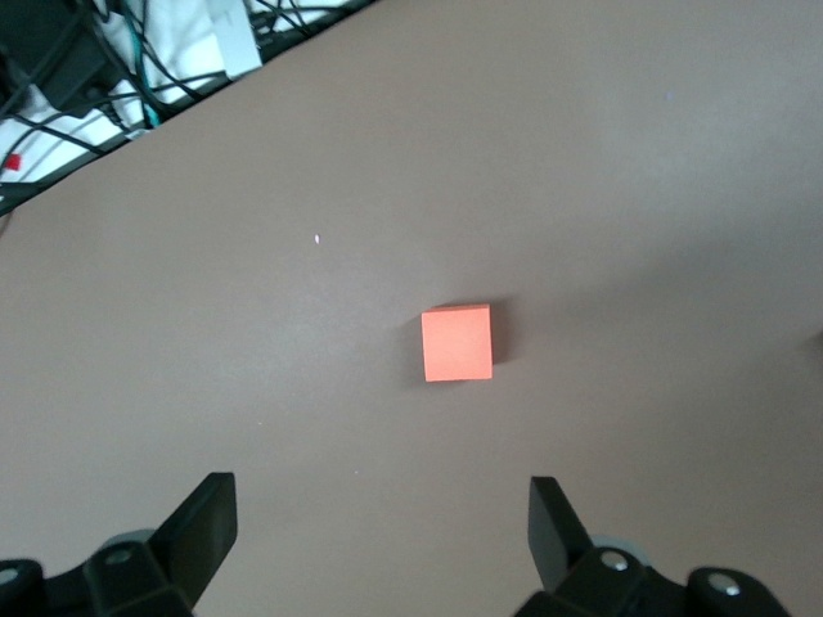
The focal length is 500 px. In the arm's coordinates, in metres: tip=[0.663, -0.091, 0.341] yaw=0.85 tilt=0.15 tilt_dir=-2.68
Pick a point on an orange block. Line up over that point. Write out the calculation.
Orange block: pixel (457, 343)
Going straight down, the gripper lands at: (450, 373)
Error right in the image ≈ 0.007 m
Error up in the image ≈ 0.026 m
Image right, in the arm's axes = (cos(yaw), sin(yaw)) = (cos(0.85), sin(0.85)) = (0.660, 0.751)
Image up, in the arm's axes = (-sin(yaw), cos(yaw)) = (-0.751, 0.660)
Move = error right × image right + error up × image up = 0.007 × (0.660, 0.751) + 0.026 × (-0.751, 0.660) = (-0.015, 0.022) m
New position = tip + move = (0.663, -0.091) + (-0.015, 0.022) = (0.648, -0.069) m
Length of the move = √((-0.015)² + 0.022²) = 0.027 m
Lined up to begin with (within 0.02 m)? 0.027 ≥ 0.02, so no
